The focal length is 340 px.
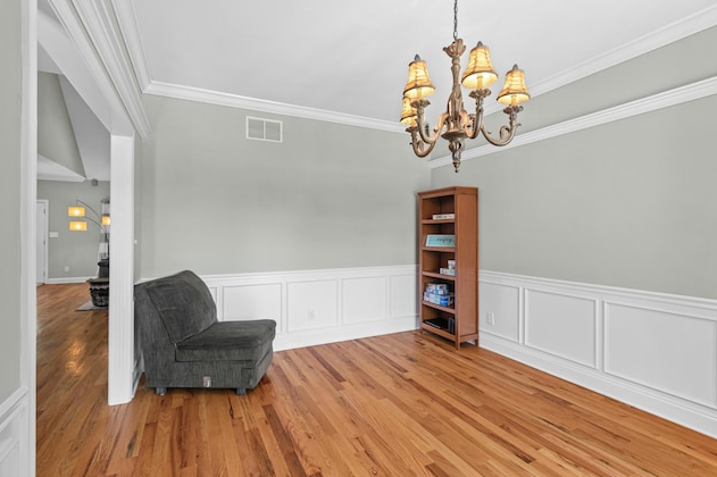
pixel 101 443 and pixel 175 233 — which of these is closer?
pixel 101 443

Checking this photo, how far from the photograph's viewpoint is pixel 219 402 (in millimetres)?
2573

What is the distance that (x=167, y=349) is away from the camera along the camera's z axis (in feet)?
8.59

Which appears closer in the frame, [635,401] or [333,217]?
[635,401]

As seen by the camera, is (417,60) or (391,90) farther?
(391,90)

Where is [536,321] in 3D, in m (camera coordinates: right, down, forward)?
(1.70, 0.79, 3.23)

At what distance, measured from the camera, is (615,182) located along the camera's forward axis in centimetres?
267

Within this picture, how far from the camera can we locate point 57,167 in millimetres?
6537

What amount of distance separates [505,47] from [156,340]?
3.49m

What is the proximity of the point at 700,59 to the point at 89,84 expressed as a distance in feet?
12.2

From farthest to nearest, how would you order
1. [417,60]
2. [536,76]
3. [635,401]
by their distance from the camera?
[536,76] > [635,401] > [417,60]

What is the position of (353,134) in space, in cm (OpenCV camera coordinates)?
(-6, -127, 413)

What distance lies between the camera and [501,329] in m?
3.59

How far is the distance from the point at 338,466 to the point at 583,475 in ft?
4.30

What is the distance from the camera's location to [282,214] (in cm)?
374

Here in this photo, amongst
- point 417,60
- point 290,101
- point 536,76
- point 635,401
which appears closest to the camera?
point 417,60

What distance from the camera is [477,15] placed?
87.1 inches

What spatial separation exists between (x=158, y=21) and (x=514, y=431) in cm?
361

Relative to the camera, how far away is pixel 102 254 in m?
7.88

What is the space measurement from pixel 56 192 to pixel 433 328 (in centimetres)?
911

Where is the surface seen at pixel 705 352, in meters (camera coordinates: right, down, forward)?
(2.26, 0.74, 2.21)

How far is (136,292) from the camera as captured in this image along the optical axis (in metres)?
2.65

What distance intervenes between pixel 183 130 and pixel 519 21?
9.94 feet
